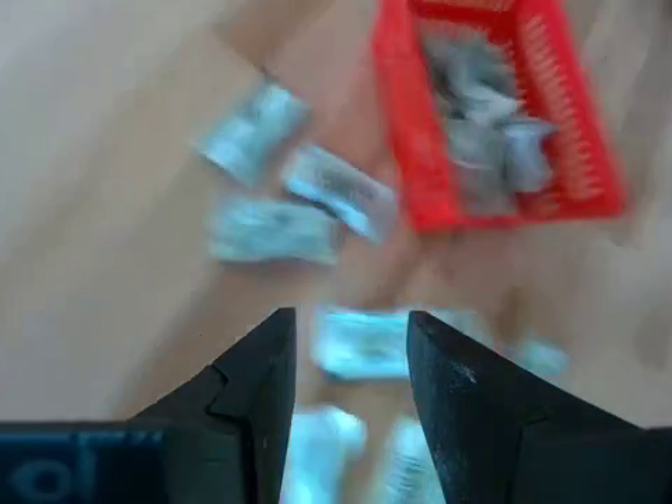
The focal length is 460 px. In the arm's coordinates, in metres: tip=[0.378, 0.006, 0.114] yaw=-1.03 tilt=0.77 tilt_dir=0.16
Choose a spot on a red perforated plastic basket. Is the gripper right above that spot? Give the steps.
Red perforated plastic basket: pixel (524, 25)
Where the gripper would land: (258, 376)
Error right in the image: about 0.149 m
Error up in the image: about 0.213 m
Image right, in the arm's axes = (cos(yaw), sin(yaw)) = (cos(-1.03), sin(-1.03)) = (0.515, -0.857)
Image up, in the arm's axes = (-sin(yaw), cos(yaw)) = (0.857, 0.515)
Move = error right * image right + error up * image up = 0.149 * (0.515, -0.857) + 0.213 * (0.857, 0.515) = (0.259, -0.018) m
Target = tip + move = (0.378, 0.006) + (0.259, -0.018) = (0.637, -0.012) m
Distance to move = sqrt(0.259^2 + (-0.018)^2) = 0.260 m
Lined up (within 0.02 m)? 0.260 >= 0.02, so no
